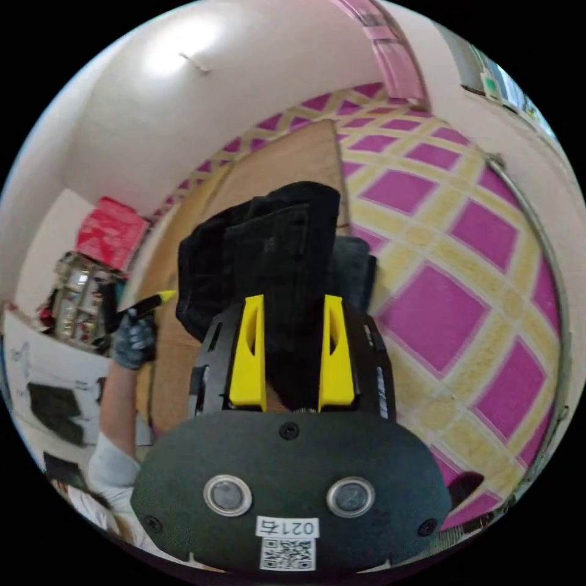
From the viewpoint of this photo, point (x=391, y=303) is 0.211 m away.
